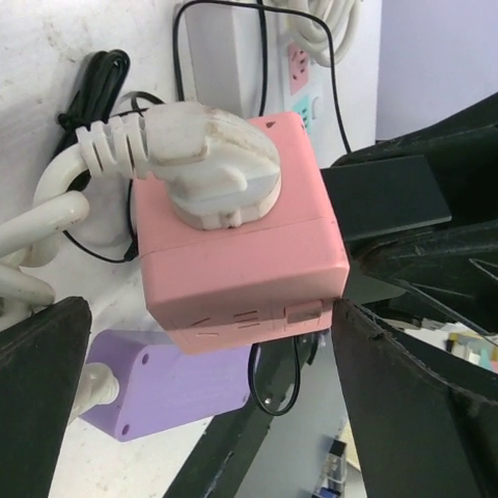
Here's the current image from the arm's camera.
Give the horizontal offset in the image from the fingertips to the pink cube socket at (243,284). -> For the pink cube socket at (243,284): 0.011 metres to the right.
